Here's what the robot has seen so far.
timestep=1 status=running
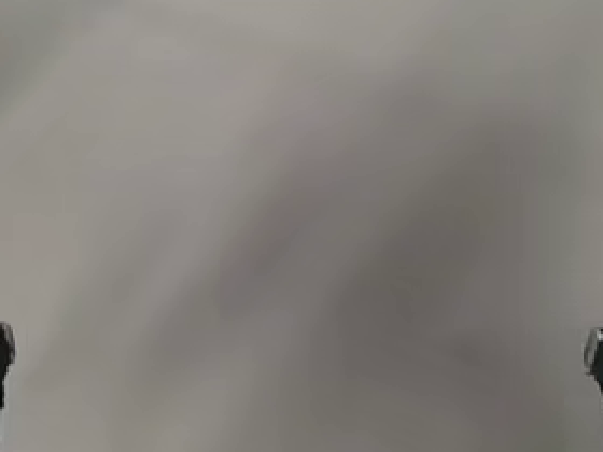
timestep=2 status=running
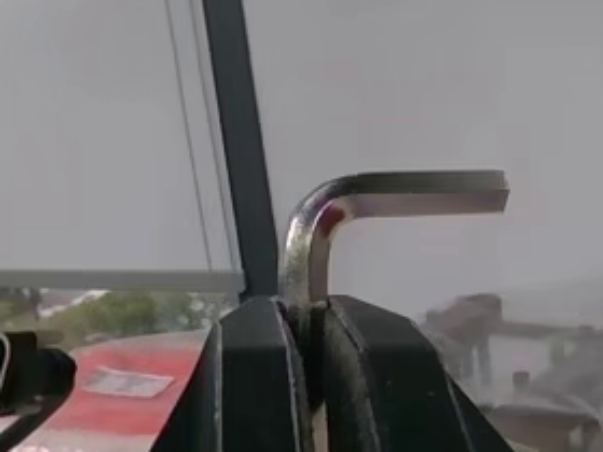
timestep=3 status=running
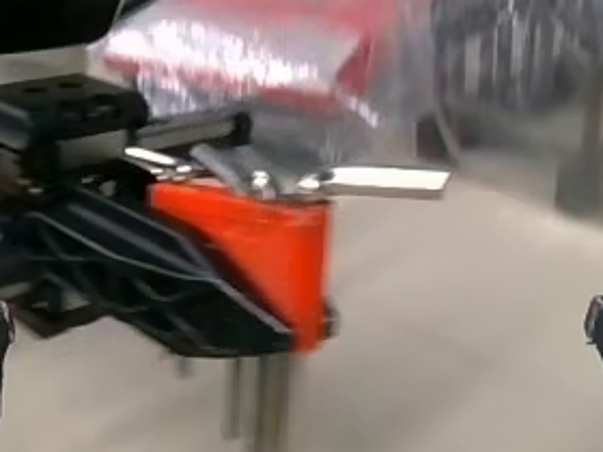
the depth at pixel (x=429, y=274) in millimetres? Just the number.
406
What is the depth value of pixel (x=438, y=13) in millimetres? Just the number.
452
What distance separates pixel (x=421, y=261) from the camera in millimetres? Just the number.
415
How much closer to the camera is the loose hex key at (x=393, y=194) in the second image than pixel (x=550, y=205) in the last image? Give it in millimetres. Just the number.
327
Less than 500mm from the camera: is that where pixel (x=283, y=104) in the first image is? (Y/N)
Y.
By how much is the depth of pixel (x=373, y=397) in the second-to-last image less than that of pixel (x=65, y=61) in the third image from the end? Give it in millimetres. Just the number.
188
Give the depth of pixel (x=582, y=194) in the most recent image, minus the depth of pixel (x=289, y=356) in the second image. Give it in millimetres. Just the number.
336
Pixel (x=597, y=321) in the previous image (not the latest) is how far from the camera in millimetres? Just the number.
474
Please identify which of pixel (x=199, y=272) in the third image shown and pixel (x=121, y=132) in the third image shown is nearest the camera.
pixel (x=199, y=272) in the third image shown
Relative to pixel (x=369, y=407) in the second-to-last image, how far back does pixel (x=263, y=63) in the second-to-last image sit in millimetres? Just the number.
766
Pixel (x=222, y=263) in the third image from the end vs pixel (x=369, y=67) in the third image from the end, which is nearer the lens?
pixel (x=222, y=263) in the third image from the end
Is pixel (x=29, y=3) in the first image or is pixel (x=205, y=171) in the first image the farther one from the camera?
pixel (x=29, y=3) in the first image
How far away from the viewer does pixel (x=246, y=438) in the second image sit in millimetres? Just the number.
68
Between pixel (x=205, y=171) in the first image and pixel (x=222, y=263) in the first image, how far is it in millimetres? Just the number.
31
